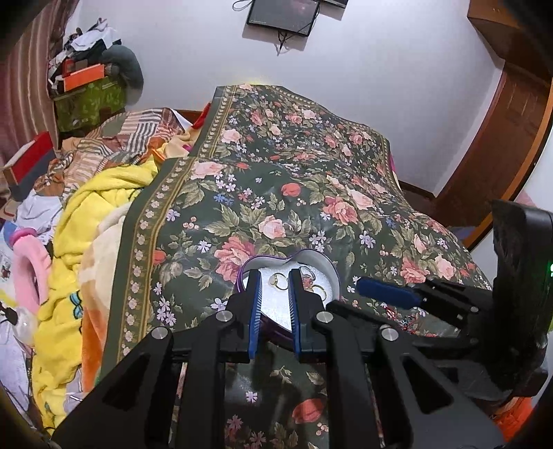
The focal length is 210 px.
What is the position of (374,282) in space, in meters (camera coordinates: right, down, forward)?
(0.080, 0.049, 0.157)

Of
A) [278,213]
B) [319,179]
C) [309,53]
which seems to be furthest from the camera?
[309,53]

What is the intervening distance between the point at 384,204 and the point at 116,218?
1.498 ft

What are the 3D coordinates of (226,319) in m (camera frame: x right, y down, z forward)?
(-0.020, 0.038, 0.075)

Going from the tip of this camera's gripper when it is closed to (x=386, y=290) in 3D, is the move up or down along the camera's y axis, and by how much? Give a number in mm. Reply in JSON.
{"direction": "down", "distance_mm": 20}

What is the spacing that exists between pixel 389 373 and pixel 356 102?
5.493 feet

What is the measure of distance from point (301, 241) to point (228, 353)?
0.204m

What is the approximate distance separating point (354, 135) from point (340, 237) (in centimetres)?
62.6

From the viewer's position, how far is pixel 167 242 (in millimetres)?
202

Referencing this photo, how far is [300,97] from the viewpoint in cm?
74.9

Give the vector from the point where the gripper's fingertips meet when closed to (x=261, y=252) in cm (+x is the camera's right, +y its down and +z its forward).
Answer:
(-1.7, -0.2, 9.7)

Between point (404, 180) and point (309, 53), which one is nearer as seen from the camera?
point (309, 53)

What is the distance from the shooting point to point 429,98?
121.4 centimetres

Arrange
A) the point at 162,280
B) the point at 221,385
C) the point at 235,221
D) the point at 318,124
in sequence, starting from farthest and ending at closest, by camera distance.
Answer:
the point at 318,124 > the point at 235,221 > the point at 162,280 > the point at 221,385

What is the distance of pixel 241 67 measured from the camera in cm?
111.4

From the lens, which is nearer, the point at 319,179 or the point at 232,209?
the point at 232,209

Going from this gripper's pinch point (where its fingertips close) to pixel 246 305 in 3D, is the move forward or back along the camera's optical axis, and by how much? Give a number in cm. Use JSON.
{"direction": "back", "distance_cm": 4.4}

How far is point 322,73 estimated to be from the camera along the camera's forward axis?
3.830 ft

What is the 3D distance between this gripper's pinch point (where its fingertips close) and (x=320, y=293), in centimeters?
8.4

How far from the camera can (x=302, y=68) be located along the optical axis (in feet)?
3.742

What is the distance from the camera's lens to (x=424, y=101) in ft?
4.069

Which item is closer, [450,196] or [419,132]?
[419,132]

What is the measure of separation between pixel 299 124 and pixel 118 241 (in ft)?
2.123

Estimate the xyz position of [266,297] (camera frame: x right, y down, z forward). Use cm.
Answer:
(-0.9, 6.6, 17.9)

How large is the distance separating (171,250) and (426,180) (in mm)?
2448

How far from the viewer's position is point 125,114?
724mm

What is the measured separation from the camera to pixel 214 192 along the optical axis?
0.886 feet
